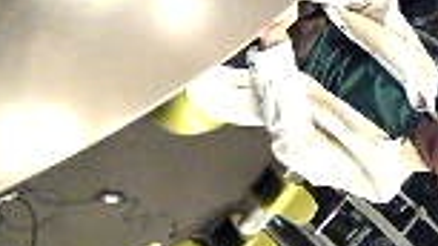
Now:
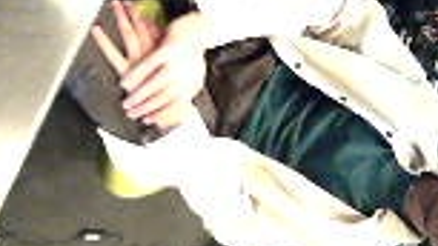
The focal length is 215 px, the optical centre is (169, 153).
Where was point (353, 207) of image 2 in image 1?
[383, 130]
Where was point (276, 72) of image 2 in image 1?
[327, 30]
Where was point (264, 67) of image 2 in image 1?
[319, 25]
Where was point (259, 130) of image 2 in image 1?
[315, 69]
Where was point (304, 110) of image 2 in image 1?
[346, 59]
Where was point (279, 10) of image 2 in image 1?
out of view
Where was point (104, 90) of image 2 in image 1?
hidden
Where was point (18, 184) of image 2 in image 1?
hidden
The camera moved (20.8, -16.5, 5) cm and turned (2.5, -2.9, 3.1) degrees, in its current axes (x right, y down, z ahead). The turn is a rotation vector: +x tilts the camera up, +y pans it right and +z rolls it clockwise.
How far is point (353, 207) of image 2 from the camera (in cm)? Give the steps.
In image 1: (383, 130)
Lens distortion: too large to triangulate
Estimated depth ~ 30.0 cm
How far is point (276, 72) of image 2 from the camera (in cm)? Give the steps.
In image 1: (327, 30)
Lens distortion: too large to triangulate
Estimated depth ~ 36.6 cm
